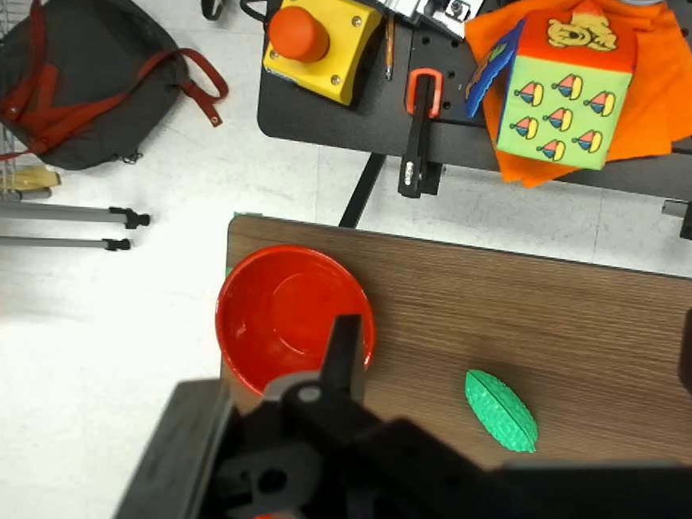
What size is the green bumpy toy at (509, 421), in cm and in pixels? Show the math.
True size ≈ 9.9 cm
Opposite edges: (468, 371), (533, 451)
Size in pixels = √((533 − 468)² + (451 − 371)²) = 103 px
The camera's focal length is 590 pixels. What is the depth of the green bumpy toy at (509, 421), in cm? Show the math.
Distance = focal length × true size / size in pixels = 590 × 9.9 / 103 = 56.7 cm
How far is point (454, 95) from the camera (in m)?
0.519
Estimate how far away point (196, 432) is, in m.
0.102
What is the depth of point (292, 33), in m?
0.464
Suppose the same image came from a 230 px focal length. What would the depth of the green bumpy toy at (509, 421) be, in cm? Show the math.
Distance = focal length × true size / size in pixels = 230 × 9.9 / 103 = 22.1 cm
